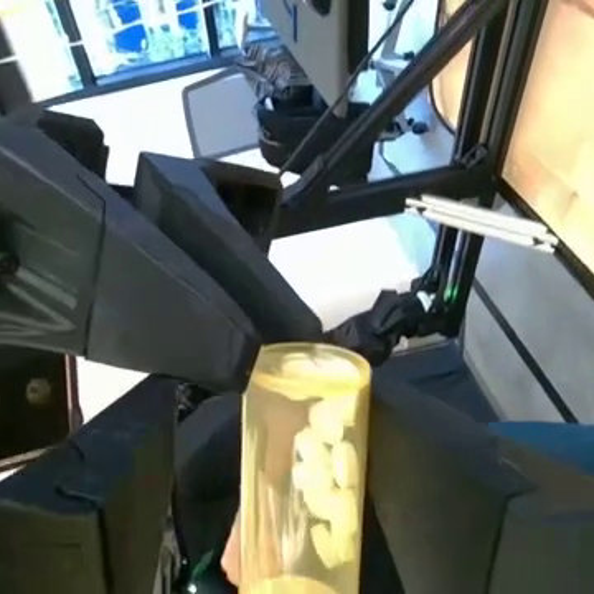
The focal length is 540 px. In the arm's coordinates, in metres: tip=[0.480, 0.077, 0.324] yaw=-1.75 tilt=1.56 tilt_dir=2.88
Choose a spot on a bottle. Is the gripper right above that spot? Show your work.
Bottle: pixel (309, 462)
Spot straight below the gripper: right of the image
Gap right in the image ≈ 0.007 m, after correcting for the viewing angle (in raw pixels, the point is left of the landing spot)
Gap up in the image ≈ 0.018 m
Image right, in the arm's axes = (cos(yaw), sin(yaw)) = (cos(-1.75), sin(-1.75)) = (-0.178, -0.984)
Image up, in the arm's axes = (-sin(yaw), cos(yaw)) = (0.984, -0.178)
Move = gap right × image right + gap up × image up = 0.007 × (-0.178, -0.984) + 0.018 × (0.984, -0.178) = (0.016, -0.010) m
Goal = tip + move = (0.480, 0.077) + (0.016, -0.010) = (0.496, 0.067) m
Distance to move = √(0.016² + (-0.010)²) = 0.019 m
Lined up (within 0.02 m)? 0.019 < 0.02, so yes
